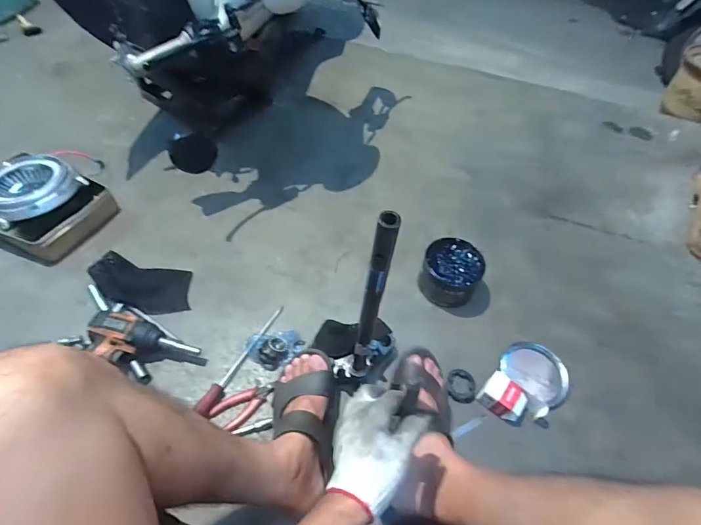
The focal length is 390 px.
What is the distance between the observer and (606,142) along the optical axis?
1.319 meters

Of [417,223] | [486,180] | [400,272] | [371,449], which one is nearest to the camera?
[371,449]

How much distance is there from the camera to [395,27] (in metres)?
2.226

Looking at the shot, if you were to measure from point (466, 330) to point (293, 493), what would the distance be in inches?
17.21

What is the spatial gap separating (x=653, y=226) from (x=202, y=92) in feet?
4.592

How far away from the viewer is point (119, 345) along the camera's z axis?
2.366ft

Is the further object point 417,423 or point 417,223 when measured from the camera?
point 417,223

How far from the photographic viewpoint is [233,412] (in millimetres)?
699

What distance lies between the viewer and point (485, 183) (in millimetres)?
1195

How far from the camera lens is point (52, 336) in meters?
0.782

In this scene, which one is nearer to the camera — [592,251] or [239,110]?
[592,251]

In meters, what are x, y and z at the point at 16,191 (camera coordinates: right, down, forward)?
(-0.788, -0.168, 0.927)

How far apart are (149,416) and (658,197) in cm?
139.3

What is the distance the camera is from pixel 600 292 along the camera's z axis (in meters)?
0.934

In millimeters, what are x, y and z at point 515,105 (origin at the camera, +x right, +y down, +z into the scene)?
(577, -547, 1372)

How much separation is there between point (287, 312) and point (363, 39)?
1473 mm

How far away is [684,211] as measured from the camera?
1093 millimetres

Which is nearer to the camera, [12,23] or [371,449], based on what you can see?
[371,449]

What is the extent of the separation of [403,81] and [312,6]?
22.89 inches

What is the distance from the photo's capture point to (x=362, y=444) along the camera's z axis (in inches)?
15.88

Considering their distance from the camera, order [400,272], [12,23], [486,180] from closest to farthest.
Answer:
1. [400,272]
2. [486,180]
3. [12,23]

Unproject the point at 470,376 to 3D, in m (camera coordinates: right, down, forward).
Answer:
(0.232, 0.219, 0.756)

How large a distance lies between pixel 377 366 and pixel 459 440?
19.2cm
